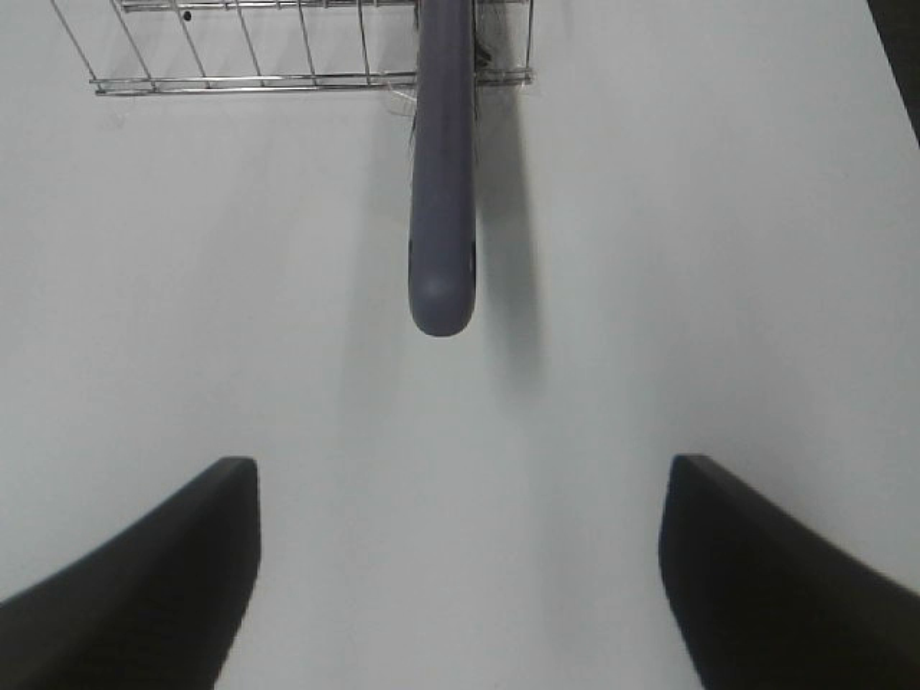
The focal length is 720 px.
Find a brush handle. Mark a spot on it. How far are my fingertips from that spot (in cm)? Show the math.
Where the fingertips would meet: at (461, 507), depth ≈ 12.0 cm
Brush handle: at (442, 173), depth ≈ 29.8 cm
Forward = object depth − fingertip depth = 29.8 − 12.0 = 17.8 cm
Right of the fingertips ≈ -0.8 cm
Down from the fingertips ≈ -9.2 cm
Distance = √(forward² + right² + down²) = √(17.8² + (-0.8)² + (-9.2)²) = 20.1 cm
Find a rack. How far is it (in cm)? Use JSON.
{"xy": [260, 49], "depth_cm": 51.2}
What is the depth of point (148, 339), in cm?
40.6
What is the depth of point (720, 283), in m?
0.42
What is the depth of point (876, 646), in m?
0.07
